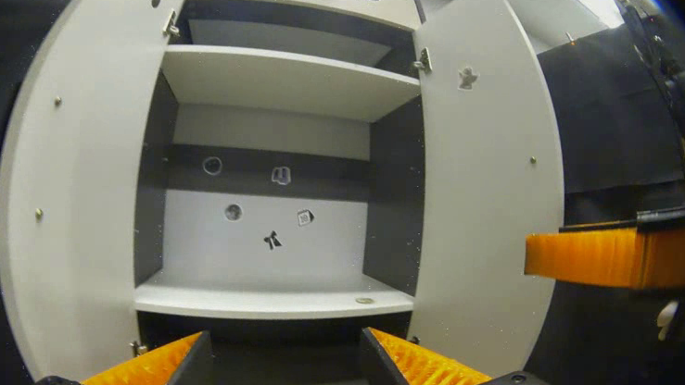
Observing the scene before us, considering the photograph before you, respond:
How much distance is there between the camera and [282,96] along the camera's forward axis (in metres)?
0.609

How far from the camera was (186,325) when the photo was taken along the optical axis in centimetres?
54.2

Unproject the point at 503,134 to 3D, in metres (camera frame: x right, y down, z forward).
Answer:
(0.218, -0.087, 0.347)

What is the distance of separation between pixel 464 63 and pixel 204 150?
1.891ft

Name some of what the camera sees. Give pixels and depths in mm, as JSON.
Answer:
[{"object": "tall grey two-door cabinet", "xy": [269, 145], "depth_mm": 684}]

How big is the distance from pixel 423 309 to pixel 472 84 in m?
0.416

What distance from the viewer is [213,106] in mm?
639

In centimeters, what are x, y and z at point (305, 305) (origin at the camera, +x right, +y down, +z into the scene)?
(-5.4, 20.8, 44.4)

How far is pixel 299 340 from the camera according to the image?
0.640 m

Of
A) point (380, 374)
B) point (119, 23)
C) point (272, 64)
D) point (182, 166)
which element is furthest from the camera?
point (182, 166)

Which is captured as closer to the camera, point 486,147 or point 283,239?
point 486,147

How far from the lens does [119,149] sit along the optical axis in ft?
0.871

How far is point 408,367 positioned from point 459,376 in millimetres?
23

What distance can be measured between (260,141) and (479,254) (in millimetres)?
544

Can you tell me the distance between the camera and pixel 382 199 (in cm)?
69.0

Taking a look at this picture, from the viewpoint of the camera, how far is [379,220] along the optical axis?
27.43 inches

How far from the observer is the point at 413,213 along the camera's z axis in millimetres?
554

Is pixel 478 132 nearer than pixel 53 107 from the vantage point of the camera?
No
